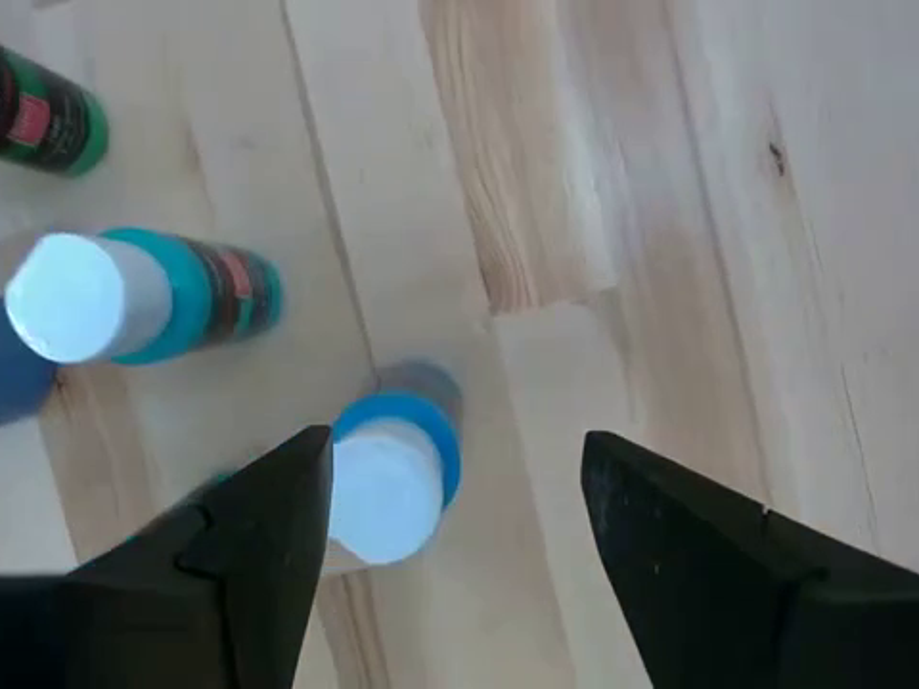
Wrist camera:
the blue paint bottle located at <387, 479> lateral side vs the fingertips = left
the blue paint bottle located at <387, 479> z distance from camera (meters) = 0.124
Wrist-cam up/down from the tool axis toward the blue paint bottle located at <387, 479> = down
